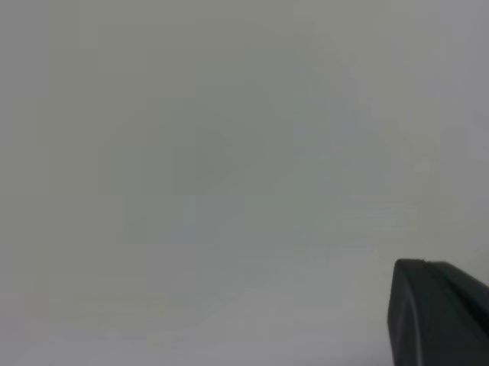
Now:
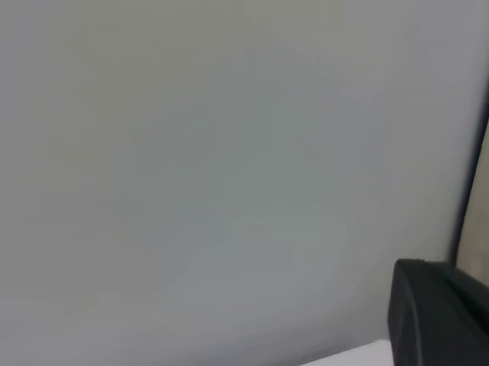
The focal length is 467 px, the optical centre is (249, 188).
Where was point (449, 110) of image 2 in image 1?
out of view
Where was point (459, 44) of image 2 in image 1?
out of view
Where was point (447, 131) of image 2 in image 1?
out of view
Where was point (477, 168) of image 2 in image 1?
out of view
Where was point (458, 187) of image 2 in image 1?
out of view
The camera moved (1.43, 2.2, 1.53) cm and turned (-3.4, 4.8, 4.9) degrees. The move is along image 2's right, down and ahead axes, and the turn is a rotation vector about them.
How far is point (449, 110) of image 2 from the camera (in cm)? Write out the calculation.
Match in image 1: out of view, so can't triangulate
Depth by eye ≈ 78.0 cm
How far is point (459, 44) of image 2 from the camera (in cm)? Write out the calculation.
Match in image 1: out of view, so can't triangulate
Depth by eye ≈ 72.4 cm
